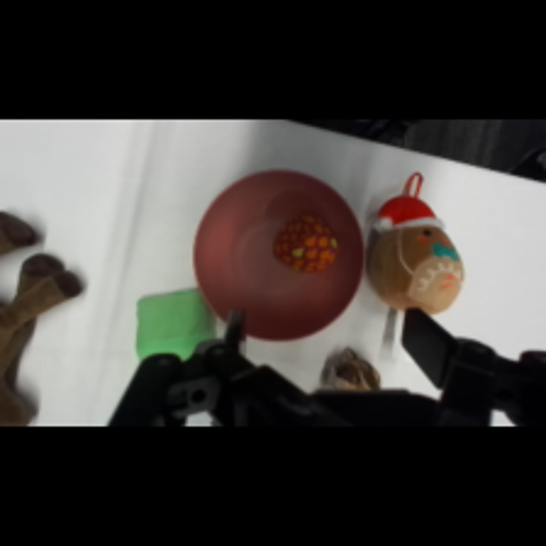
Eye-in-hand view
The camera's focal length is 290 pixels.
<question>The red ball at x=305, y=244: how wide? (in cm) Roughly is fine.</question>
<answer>~6 cm</answer>
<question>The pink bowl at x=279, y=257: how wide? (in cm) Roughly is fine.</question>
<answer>~17 cm</answer>
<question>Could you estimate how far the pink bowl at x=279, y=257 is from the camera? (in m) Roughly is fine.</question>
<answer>~0.33 m</answer>
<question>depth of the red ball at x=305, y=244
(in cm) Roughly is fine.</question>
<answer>~31 cm</answer>
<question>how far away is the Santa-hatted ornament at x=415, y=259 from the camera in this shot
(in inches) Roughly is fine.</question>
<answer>~12 in</answer>
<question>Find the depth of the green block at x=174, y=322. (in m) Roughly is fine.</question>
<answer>~0.31 m</answer>
